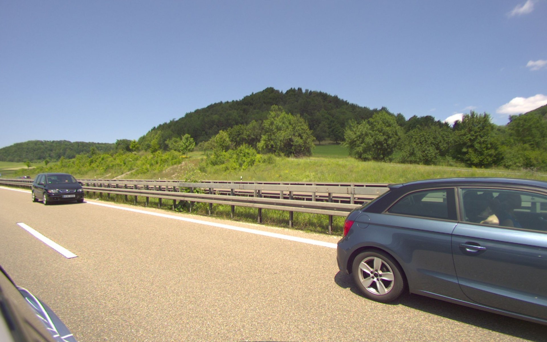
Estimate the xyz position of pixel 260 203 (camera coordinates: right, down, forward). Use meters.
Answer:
(-0.28, 1.02, 8.82)

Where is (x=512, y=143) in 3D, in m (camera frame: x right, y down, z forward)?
(46.33, -4.89, 54.04)

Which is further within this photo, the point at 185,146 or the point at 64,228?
the point at 185,146

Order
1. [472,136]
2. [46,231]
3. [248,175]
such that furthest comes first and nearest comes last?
[472,136], [248,175], [46,231]

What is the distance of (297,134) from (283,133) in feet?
10.9

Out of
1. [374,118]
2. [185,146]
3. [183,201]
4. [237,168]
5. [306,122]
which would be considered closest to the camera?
[183,201]

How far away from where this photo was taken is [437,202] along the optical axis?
3271mm

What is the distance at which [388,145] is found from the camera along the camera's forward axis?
54.9m

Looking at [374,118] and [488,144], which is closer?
[488,144]

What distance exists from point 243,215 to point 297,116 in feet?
186

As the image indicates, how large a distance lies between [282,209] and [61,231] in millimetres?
5946

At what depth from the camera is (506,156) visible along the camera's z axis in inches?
1976

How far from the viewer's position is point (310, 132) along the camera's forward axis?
6361 cm

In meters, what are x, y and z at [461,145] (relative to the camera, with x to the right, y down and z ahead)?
(35.27, -4.32, 52.03)

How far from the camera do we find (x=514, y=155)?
49.8m

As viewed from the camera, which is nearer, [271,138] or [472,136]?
[472,136]

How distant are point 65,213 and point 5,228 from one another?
3287mm

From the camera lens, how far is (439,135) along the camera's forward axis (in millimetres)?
52949

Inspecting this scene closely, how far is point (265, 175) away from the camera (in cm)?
4041

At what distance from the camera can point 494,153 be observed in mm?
48926

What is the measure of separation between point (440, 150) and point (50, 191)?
61.1m

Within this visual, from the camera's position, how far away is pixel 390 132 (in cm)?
5685

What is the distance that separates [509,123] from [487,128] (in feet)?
30.9
